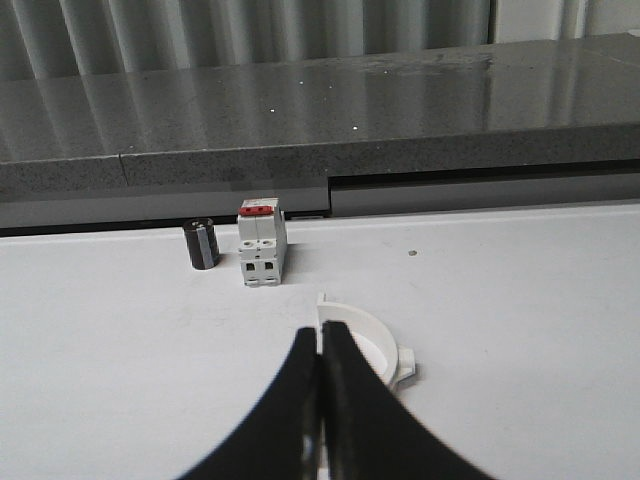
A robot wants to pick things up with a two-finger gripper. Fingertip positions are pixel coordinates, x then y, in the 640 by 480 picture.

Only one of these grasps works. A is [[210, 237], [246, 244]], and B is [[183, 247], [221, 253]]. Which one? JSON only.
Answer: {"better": "B", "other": "slips"}

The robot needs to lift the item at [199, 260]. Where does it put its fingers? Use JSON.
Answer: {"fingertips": [[178, 254], [227, 244]]}

